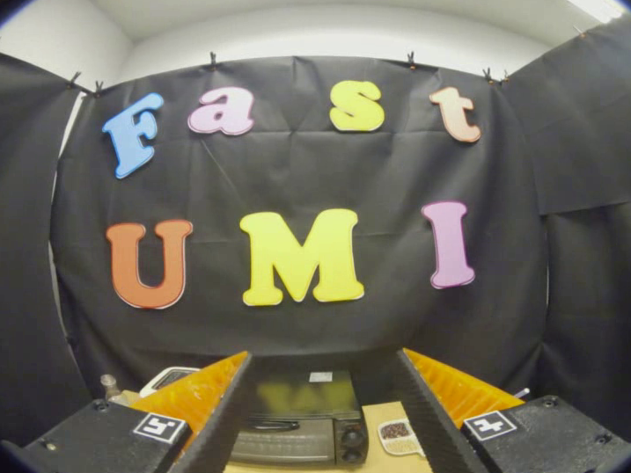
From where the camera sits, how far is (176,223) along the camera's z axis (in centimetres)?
78.7

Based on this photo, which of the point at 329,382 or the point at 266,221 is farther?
the point at 266,221

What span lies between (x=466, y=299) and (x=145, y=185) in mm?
1113

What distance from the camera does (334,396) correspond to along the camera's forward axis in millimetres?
461

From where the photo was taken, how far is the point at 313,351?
74.6 cm

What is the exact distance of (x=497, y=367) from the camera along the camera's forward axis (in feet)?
2.437

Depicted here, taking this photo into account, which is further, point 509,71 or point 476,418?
point 509,71

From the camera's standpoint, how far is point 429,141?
0.869 meters

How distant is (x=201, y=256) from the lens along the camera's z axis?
2.562 feet

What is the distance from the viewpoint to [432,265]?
794 millimetres

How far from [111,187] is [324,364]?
37.75 inches

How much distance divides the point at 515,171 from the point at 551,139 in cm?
23.7

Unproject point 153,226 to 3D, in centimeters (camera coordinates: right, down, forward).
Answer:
(-50.5, -4.0, 77.9)

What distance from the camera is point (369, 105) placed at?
35.12 inches

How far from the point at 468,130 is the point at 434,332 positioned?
0.834 meters

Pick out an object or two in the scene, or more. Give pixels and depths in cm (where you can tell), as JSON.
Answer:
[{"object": "black toaster oven", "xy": [299, 421], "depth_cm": 37.3}, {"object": "small bottle", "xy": [108, 386]}]

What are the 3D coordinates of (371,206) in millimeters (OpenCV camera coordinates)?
(169, -106, 842)

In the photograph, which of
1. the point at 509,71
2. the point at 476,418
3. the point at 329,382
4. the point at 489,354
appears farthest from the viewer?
the point at 509,71
